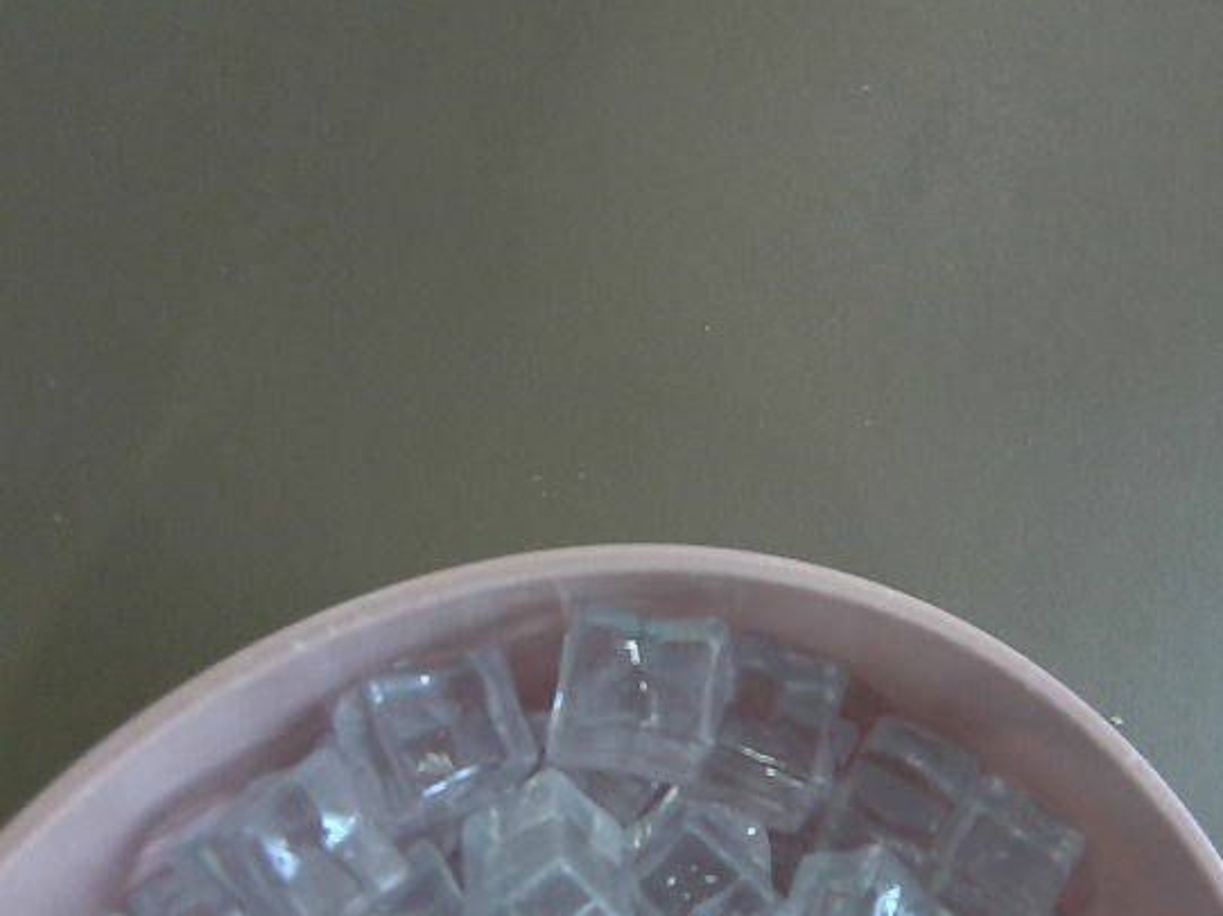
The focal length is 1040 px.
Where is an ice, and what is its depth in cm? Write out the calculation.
Pixel: (645, 681)
Endpoints: (560, 682), (721, 705)
Size in pixels = √((721 − 560)² + (705 − 682)²) = 163 px
Actual size ≈ 2.6 cm
Distance from the camera = focal length × actual size ÷ size in pixels = 1040 × 2.6 ÷ 163 = 16.6 cm
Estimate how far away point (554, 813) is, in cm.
17.0
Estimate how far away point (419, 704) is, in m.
0.161
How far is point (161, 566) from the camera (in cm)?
21.6
